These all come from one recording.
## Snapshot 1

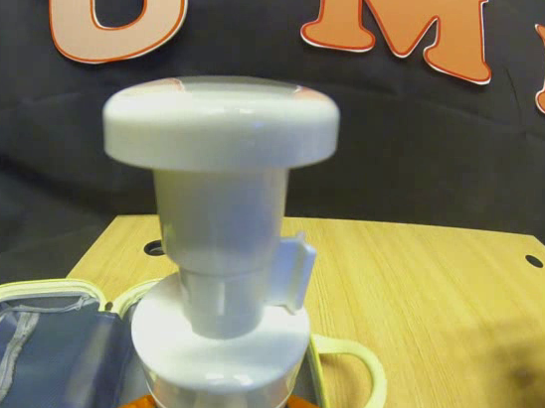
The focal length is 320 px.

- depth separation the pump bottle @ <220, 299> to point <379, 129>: 20.0 inches.
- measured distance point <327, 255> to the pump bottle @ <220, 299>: 20.7 inches.
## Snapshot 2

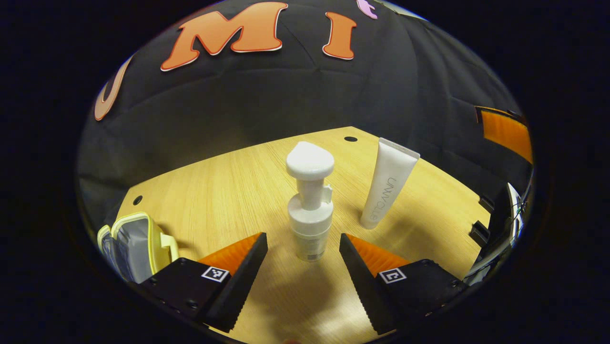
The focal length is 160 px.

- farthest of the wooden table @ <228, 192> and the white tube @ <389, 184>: The wooden table.
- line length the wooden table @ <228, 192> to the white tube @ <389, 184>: 12.9 inches.
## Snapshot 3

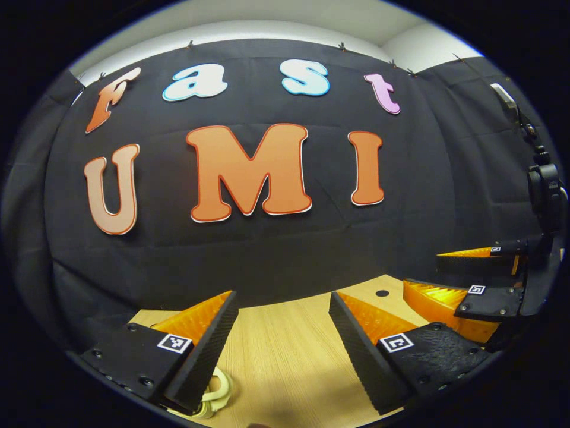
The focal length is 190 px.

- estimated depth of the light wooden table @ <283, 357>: 15.6 inches.
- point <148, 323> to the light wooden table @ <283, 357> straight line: 21.1 inches.
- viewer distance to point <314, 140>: 23.4 inches.
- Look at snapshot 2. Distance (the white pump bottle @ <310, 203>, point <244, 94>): 18.7 inches.
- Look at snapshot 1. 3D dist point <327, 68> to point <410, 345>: 19.9 inches.
